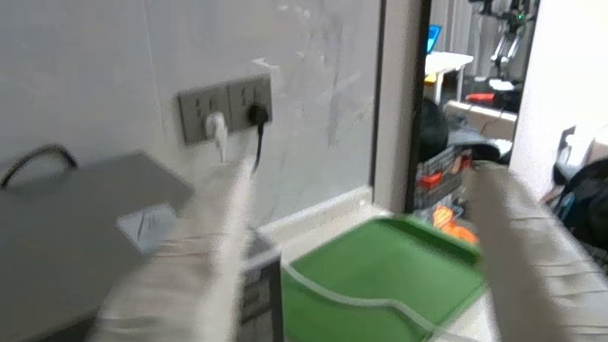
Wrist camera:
- camera range to point (148, 119): 75.0 cm
- distance from camera to point (74, 104): 68.1 cm
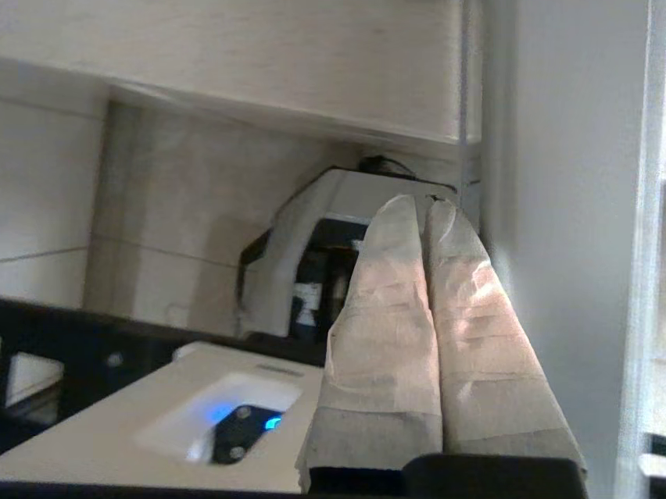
- camera range to point (118, 271): 139.6 cm
- distance from camera to point (380, 193): 98.2 cm
